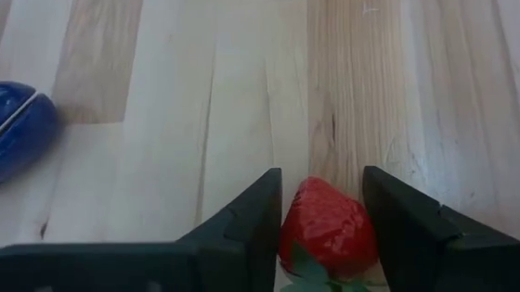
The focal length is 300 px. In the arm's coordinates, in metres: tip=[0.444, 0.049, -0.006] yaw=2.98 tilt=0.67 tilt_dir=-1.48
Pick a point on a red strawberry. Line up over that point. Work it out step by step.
Red strawberry: at (327, 223)
Going straight down, the gripper lands at: (324, 177)
Error right in the image: about 0.003 m
Error up in the image: about -0.016 m
Image right, in the arm's axes = (cos(yaw), sin(yaw)) = (cos(2.98), sin(2.98)) = (-0.987, 0.161)
Image up, in the arm's axes = (-sin(yaw), cos(yaw)) = (-0.161, -0.987)
Move = error right * image right + error up * image up = 0.003 * (-0.987, 0.161) + (-0.016) * (-0.161, -0.987) = (0.000, 0.016) m
New position = tip + move = (0.444, 0.049) + (0.000, 0.016) = (0.444, 0.065) m
Length of the move = sqrt(0.000^2 + 0.016^2) = 0.016 m
Lined up before moving (within 0.02 m)? 0.016 < 0.02, so yes
